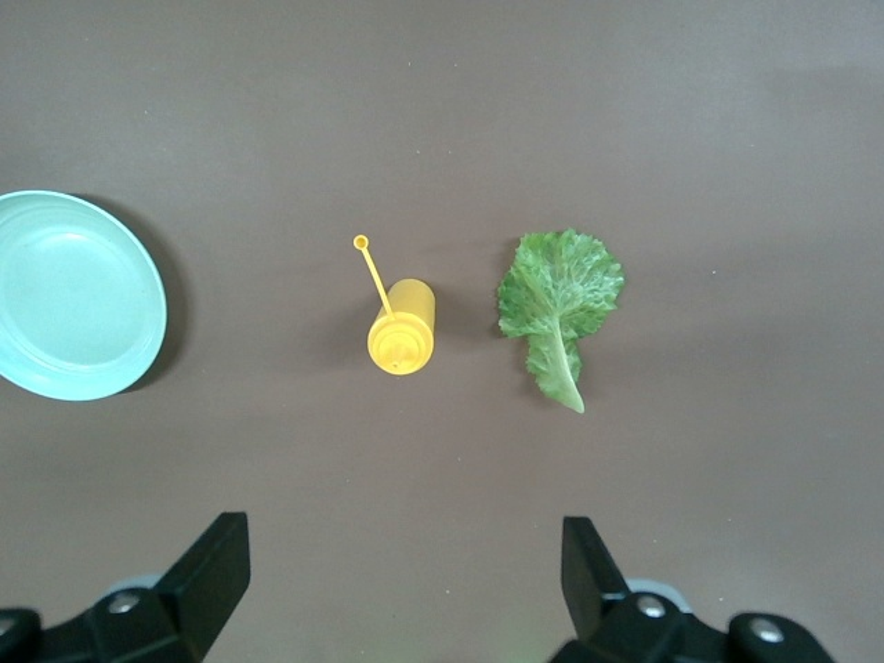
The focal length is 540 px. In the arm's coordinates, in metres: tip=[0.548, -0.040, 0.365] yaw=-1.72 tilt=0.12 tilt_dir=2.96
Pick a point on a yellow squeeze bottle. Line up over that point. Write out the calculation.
Yellow squeeze bottle: at (401, 334)
Where the gripper would land: (427, 344)
Offset right in the image ≈ -0.017 m
Offset up in the image ≈ 0.008 m
Image right, in the arm's axes = (cos(yaw), sin(yaw)) = (cos(-1.72), sin(-1.72)) = (-0.149, -0.989)
Image up, in the arm's axes = (-sin(yaw), cos(yaw)) = (0.989, -0.149)
Move = offset right · image right + offset up · image up = -0.017 · (-0.149, -0.989) + 0.008 · (0.989, -0.149) = (0.010, 0.016) m
New position = tip + move = (0.548, -0.040) + (0.010, 0.016) = (0.558, -0.024) m
Distance to move = √(0.010² + 0.016²) = 0.019 m
Lined up to begin with (within 0.02 m)? 0.019 < 0.02, so yes
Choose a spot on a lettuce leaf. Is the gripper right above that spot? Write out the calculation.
Lettuce leaf: at (562, 282)
Where the gripper would land: (427, 344)
Offset right in the image ≈ 0.124 m
Offset up in the image ≈ 0.024 m
Image right, in the arm's axes = (cos(yaw), sin(yaw)) = (cos(-1.72), sin(-1.72)) = (-0.149, -0.989)
Image up, in the arm's axes = (-sin(yaw), cos(yaw)) = (0.989, -0.149)
Move = offset right · image right + offset up · image up = 0.124 · (-0.149, -0.989) + 0.024 · (0.989, -0.149) = (0.005, -0.126) m
New position = tip + move = (0.548, -0.040) + (0.005, -0.126) = (0.553, -0.166) m
Distance to move = √(0.005² + (-0.126)²) = 0.126 m
Lined up (within 0.02 m)? 0.126 ≥ 0.02, so no
